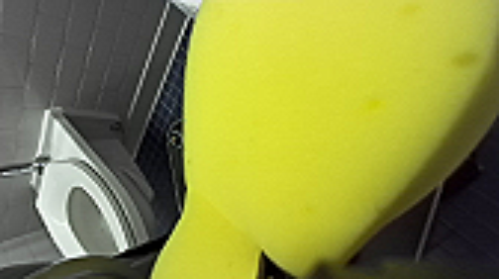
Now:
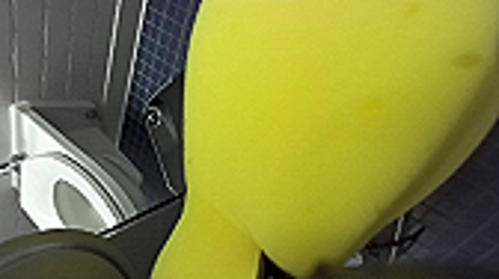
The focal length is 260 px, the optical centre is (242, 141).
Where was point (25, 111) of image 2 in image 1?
[57, 117]
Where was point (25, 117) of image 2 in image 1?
[56, 122]
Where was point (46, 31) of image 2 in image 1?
[90, 48]
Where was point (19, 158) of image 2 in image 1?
[43, 160]
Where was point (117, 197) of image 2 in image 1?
[128, 211]
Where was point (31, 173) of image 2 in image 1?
[51, 176]
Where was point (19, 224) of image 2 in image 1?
[29, 220]
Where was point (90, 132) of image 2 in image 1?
[112, 143]
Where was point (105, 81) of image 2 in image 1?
[134, 97]
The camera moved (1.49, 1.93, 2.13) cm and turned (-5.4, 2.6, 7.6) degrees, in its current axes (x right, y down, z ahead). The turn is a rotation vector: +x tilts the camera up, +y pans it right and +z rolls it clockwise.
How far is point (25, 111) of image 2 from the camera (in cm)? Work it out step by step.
Match in image 1: (57, 117)
Lens distortion: small
Corrected for the turn = (57, 117) rotated by (5.4, -2.6, -7.6) degrees = (34, 118)
Shift in x = 34 - 25 = 9 px, too small to triangulate
Depth by eye ≈ 84.8 cm
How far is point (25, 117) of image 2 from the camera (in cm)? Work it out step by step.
Match in image 1: (56, 122)
Lens distortion: small
Corrected for the turn = (56, 122) rotated by (5.4, -2.6, -7.6) degrees = (34, 123)
Shift in x = 34 - 25 = 9 px, too small to triangulate
Depth by eye ≈ 84.1 cm
